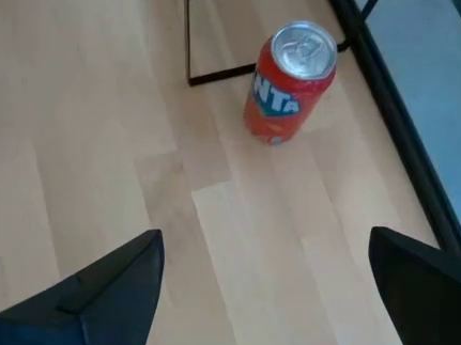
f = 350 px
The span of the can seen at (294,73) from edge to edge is 6 cm.
